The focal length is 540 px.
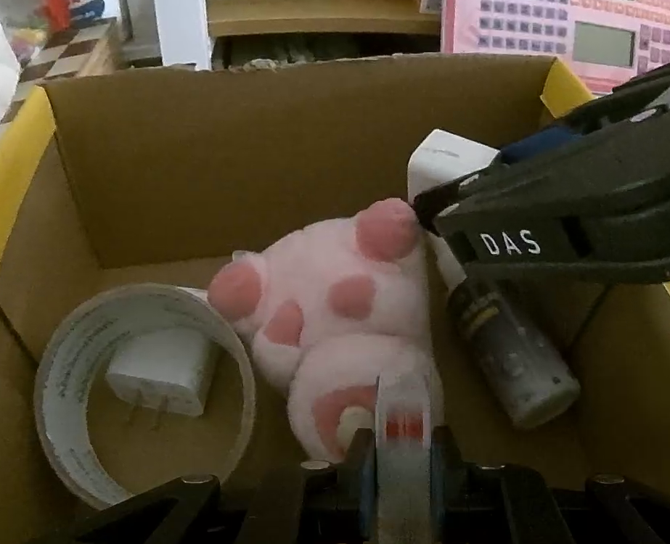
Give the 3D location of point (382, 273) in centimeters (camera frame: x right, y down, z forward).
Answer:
(1.6, 0.0, 18.8)

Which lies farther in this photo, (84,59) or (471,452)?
(84,59)

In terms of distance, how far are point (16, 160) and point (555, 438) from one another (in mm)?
254

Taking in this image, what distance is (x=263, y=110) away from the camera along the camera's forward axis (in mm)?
227

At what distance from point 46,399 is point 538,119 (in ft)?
0.801

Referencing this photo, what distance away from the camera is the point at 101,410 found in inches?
8.66

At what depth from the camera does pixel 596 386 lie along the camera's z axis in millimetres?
206

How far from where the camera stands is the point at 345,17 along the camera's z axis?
0.437 metres

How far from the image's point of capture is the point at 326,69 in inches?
8.46

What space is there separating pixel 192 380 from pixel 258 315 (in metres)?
0.044

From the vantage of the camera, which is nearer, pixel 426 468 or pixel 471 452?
pixel 426 468

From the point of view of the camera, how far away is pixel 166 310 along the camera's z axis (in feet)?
0.656

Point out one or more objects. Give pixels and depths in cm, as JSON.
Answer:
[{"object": "cardboard box", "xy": [233, 172], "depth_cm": 25.0}, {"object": "white plug", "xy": [160, 372], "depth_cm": 21.2}, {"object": "tape roll", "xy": [66, 390], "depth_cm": 19.1}, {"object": "red label", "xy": [401, 448], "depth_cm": 11.9}, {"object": "dark bottle", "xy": [512, 361], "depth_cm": 21.8}, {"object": "pink plush paw", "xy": [327, 310], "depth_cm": 18.7}]

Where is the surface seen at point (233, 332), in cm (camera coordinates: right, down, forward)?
(-3.6, 2.1, 18.6)

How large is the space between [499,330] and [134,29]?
1.459 ft

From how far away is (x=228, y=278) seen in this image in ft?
0.666

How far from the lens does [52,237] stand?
21.3cm

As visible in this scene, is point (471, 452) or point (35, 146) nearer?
point (35, 146)
